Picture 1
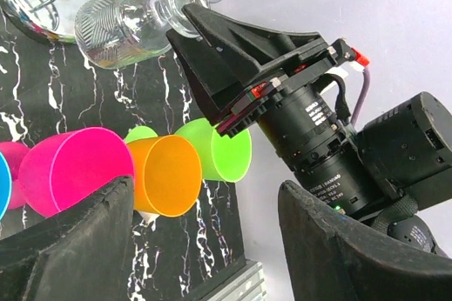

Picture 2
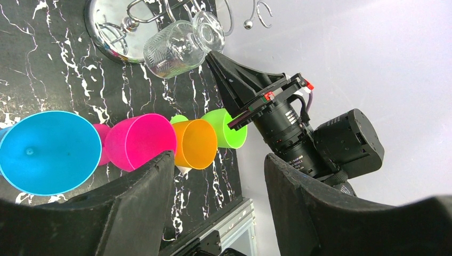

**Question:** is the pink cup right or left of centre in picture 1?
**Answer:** left

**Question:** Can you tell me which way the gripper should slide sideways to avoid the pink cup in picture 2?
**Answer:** right

